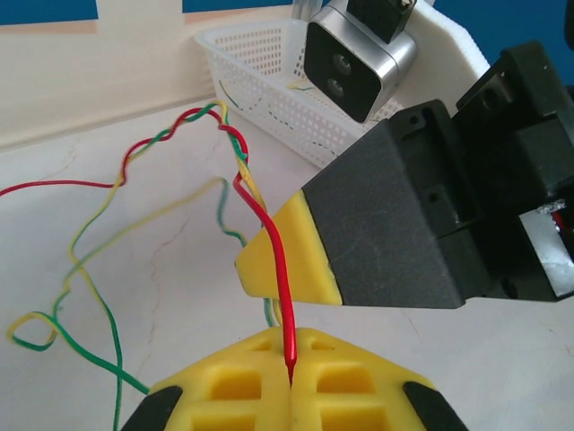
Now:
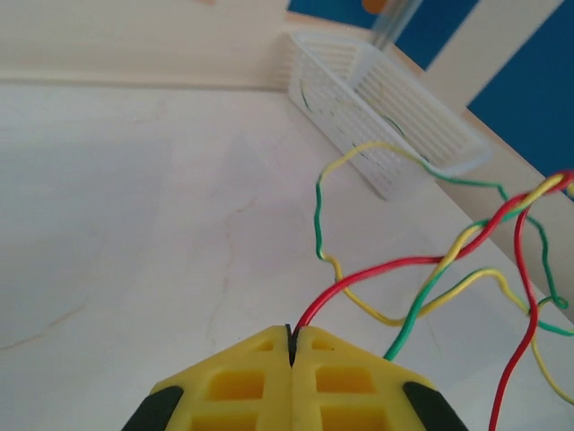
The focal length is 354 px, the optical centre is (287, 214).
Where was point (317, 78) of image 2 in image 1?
[233, 74]
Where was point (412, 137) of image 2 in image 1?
hidden
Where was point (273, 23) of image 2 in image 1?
[173, 31]
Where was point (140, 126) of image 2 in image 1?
[47, 182]
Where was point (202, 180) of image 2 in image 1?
[121, 222]
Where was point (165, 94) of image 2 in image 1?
[76, 139]
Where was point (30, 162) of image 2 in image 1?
out of view
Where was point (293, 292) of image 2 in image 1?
[235, 318]
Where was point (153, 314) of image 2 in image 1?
[66, 392]
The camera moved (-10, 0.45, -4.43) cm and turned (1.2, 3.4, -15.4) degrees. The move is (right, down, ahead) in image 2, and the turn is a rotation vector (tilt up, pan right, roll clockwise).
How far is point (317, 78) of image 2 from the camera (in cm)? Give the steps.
Match in image 1: (233, 74)
Lens distortion: small
Corrected for the turn = (233, 74) rotated by (-1.2, -3.4, 15.4) degrees = (250, 69)
Disparity in x = 250 − 317 = -67 px
Pixels from centre = 250 − 287 = -37 px
Depth = (focal length × move right − pixels from centre × move ahead) ÷ disparity = (354 × (-10) − (-37) × (-4.43)) ÷ (-67) = (-3540 − 163.91) ÷ (-67) = -3703.91 ÷ (-67) = 55.3 cm
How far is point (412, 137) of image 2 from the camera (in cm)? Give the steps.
Match in image 1: hidden, so can't triangulate
Estimated depth ≈ 70.3 cm
